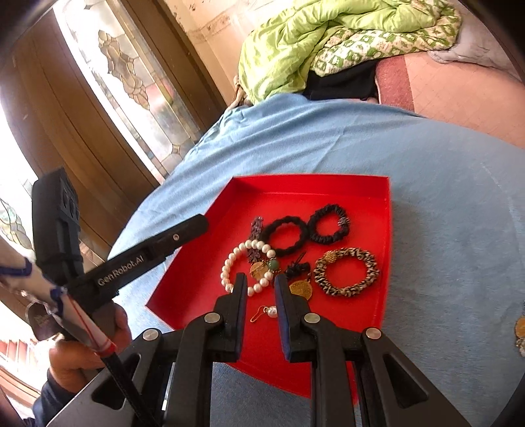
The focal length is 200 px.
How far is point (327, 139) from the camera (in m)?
0.363
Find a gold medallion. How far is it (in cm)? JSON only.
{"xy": [301, 288], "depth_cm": 18.7}
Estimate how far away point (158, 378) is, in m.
0.050
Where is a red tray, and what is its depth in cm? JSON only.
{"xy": [188, 289], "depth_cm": 24.2}
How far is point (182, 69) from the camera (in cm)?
77.5
